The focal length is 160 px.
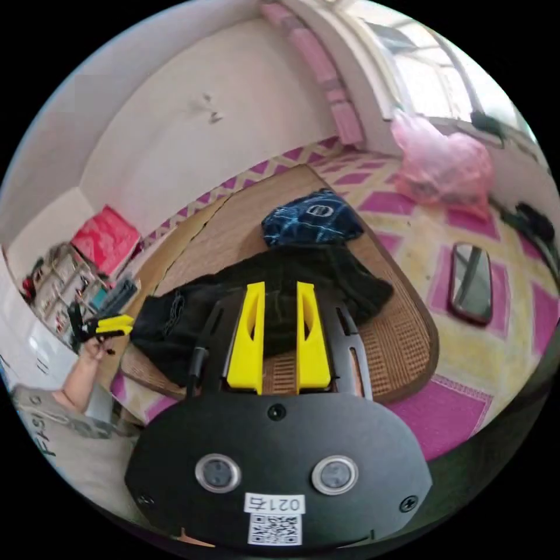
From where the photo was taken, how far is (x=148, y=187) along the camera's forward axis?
74.29 inches

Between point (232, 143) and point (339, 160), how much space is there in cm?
135.8

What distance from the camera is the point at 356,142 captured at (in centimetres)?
125.8

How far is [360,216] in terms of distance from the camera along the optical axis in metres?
0.504

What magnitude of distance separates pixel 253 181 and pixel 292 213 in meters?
1.850

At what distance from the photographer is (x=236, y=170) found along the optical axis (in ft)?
6.089

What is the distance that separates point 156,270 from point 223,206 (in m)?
0.984

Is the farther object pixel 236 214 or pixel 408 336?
pixel 236 214

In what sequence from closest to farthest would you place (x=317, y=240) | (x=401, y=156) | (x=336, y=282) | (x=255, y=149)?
(x=336, y=282) < (x=317, y=240) < (x=401, y=156) < (x=255, y=149)

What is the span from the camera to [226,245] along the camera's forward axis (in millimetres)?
776

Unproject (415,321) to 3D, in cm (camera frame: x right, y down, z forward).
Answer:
(23.5, 6.5, 23.0)

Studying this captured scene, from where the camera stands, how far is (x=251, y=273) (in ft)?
1.538

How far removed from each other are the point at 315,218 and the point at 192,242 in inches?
39.78

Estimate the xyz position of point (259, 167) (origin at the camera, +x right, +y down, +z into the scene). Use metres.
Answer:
(-0.293, -1.523, 1.835)

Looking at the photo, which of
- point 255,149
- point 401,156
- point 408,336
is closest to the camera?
point 408,336

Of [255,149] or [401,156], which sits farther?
[255,149]

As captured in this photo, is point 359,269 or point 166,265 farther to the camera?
point 166,265

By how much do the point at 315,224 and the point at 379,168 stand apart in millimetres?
844

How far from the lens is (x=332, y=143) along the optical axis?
1.552 m

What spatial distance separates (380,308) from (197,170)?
263.5 centimetres

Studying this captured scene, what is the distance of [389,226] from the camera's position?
0.424m

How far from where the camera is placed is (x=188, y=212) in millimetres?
2262

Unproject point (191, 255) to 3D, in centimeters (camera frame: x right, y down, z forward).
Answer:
(-55.9, -17.3, 92.2)
